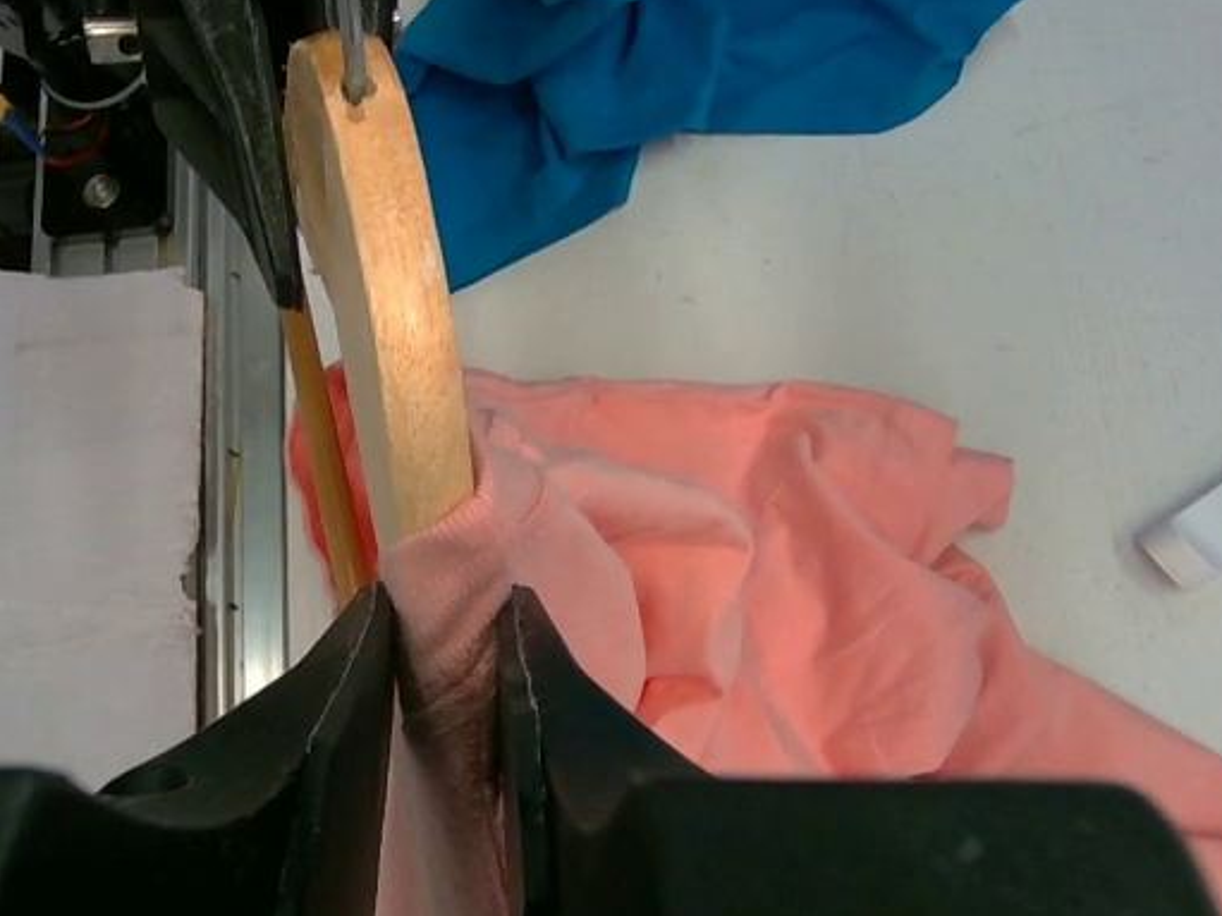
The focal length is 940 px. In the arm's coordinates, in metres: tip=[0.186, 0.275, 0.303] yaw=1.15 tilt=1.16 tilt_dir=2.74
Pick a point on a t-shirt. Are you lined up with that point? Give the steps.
T-shirt: at (804, 560)
Going straight down, the gripper lands at: (453, 603)
Offset right in the picture ≈ 0.123 m
Offset up in the picture ≈ 0.060 m
Picture right, in the arm's axes = (cos(yaw), sin(yaw)) = (cos(1.15), sin(1.15)) = (0.408, 0.913)
Picture up, in the arm's axes = (-sin(yaw), cos(yaw)) = (-0.913, 0.408)
Move = offset right · picture right + offset up · picture up = 0.123 · (0.408, 0.913) + 0.060 · (-0.913, 0.408) = (-0.005, 0.137) m
New position = tip + move = (0.186, 0.275) + (-0.005, 0.137) = (0.181, 0.412) m
Length of the move = √((-0.005)² + 0.137²) = 0.137 m
Lined up (within 0.02 m)? 0.137 ≥ 0.02, so no
